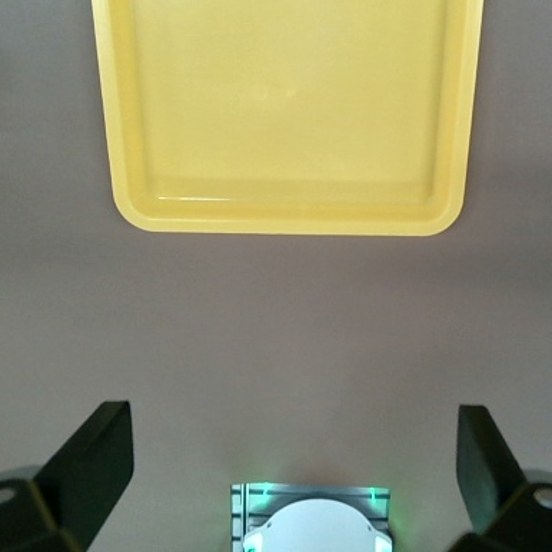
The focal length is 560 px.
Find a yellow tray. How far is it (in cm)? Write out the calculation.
Position in the image: (288, 72)
Endpoints: (100, 79), (474, 86)
Span in the image = sqrt((474 - 100)^2 + (86 - 79)^2) = 374 px
Real span ≈ 33.5 cm
Depth = focal length * real span / span in the image = 560 * 33.5 / 374 = 50.2 cm
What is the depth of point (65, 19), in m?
0.498
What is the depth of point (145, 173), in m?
0.544
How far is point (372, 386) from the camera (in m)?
0.633
